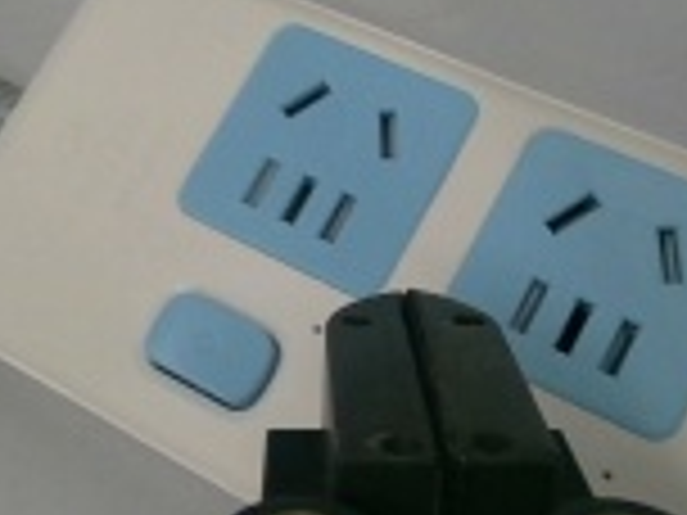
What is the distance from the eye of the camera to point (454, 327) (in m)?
0.094

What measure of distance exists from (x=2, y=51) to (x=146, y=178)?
0.068 meters

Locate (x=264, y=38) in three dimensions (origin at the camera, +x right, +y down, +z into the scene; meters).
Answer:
(-0.012, -0.033, 0.152)

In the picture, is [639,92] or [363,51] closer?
[363,51]

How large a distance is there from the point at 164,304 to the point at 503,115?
55 mm

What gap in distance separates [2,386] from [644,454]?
10.9cm

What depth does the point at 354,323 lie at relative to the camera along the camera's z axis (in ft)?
0.318

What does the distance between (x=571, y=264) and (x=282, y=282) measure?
0.129 ft

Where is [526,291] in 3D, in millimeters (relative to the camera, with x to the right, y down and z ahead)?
(24, 5, 132)

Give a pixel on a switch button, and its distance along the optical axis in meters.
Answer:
[214,350], 0.136 meters

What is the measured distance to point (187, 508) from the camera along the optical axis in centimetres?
15.9

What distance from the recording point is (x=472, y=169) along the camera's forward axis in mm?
139

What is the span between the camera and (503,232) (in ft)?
0.444

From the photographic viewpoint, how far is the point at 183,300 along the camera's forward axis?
0.455ft

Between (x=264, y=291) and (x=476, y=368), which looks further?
(x=264, y=291)

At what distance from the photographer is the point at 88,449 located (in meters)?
0.165

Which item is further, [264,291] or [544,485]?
[264,291]

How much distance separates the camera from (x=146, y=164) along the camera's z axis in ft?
0.484
